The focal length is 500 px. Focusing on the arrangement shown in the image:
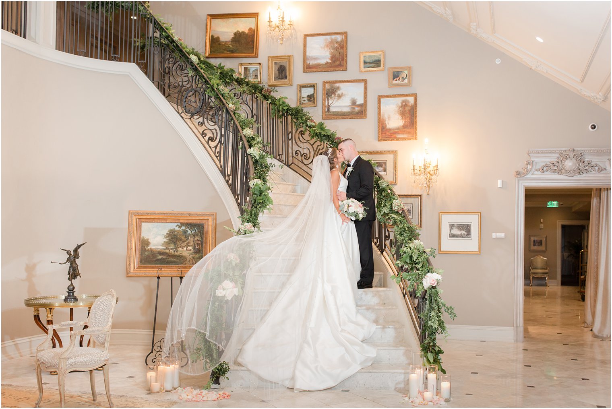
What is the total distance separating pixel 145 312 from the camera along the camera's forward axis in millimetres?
7406

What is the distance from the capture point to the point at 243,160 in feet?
21.7

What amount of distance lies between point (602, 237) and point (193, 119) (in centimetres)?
756

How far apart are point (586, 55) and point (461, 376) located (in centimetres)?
488

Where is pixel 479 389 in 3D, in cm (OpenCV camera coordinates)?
(183, 195, 523)

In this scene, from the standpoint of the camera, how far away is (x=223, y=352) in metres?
4.71

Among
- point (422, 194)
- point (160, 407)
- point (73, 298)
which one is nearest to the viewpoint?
point (160, 407)

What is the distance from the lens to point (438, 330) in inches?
202

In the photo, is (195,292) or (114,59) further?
(114,59)

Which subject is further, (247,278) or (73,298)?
(73,298)

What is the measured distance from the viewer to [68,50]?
8836 mm

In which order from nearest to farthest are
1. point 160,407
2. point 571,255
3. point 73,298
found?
point 160,407
point 73,298
point 571,255

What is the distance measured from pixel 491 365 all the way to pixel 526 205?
530 inches

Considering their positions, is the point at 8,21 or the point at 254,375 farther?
the point at 8,21

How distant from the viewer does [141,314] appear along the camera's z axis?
7.39 metres

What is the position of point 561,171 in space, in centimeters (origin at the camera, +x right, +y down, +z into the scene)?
(430, -56, 834)

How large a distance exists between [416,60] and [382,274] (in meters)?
4.44

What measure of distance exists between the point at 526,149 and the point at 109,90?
6.88m

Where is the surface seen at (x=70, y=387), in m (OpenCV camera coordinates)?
(-2.47, 1.92, 5.20)

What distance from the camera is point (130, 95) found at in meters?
7.54

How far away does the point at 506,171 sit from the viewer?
8555 millimetres

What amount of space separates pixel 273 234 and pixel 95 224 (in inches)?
137

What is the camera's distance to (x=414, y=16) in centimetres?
906
